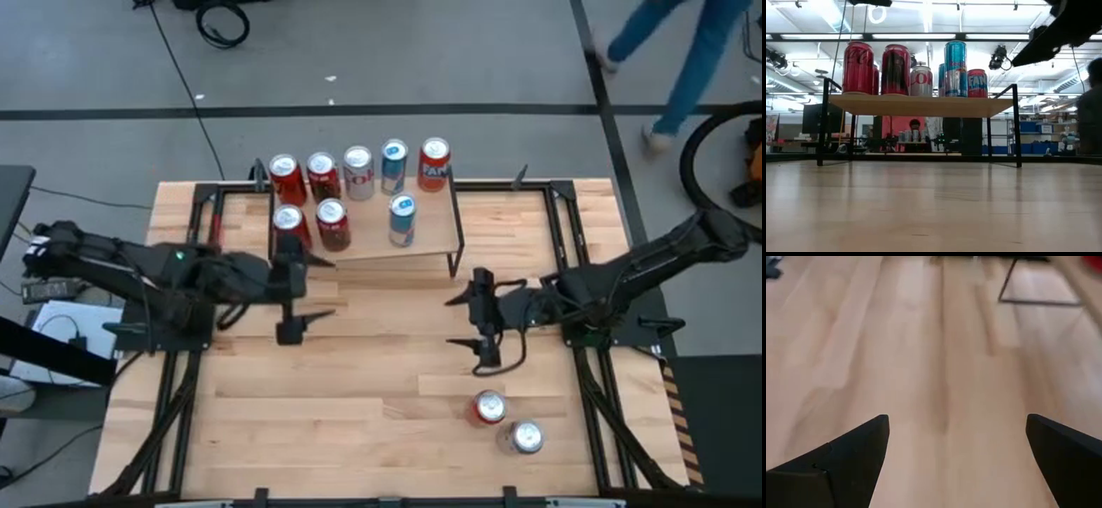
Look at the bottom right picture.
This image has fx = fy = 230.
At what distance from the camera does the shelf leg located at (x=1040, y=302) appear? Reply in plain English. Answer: Around 0.470 metres.
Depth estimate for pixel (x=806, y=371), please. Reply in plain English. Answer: Maybe 0.317 metres.
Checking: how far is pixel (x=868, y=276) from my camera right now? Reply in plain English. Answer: I'd estimate 0.463 metres.
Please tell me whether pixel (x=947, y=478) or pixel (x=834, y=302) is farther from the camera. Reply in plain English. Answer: That would be pixel (x=834, y=302).
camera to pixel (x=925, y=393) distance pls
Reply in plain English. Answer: 0.315 metres or so.
